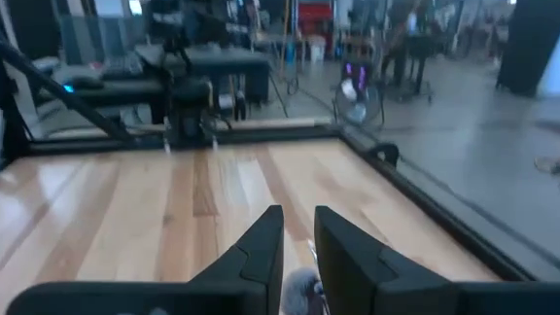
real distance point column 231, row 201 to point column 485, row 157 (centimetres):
310
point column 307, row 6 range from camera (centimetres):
458
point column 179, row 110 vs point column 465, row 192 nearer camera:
point column 179, row 110
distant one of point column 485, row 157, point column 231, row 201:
point column 485, row 157
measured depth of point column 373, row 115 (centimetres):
370
